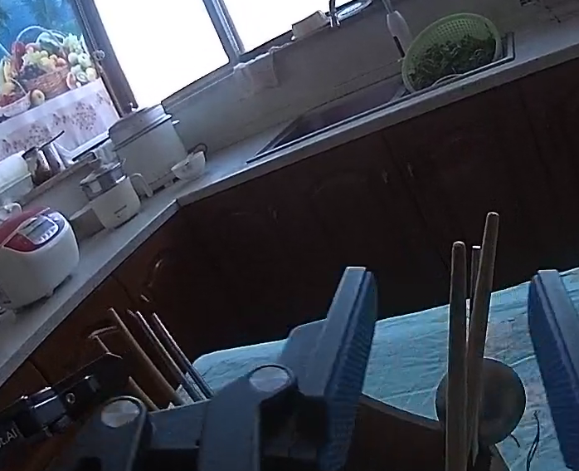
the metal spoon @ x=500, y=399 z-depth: 179 millimeters
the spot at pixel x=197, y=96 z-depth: 2111 millimeters
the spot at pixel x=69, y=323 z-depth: 1168 millimeters
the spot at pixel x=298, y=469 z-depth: 78 millimeters
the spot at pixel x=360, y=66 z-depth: 1770 millimeters
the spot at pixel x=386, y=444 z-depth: 193 millimeters
